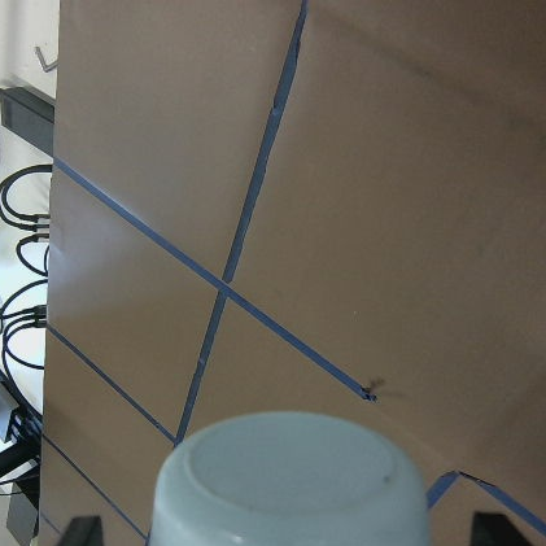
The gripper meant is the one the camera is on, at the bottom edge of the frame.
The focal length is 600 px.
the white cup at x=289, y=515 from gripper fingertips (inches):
2
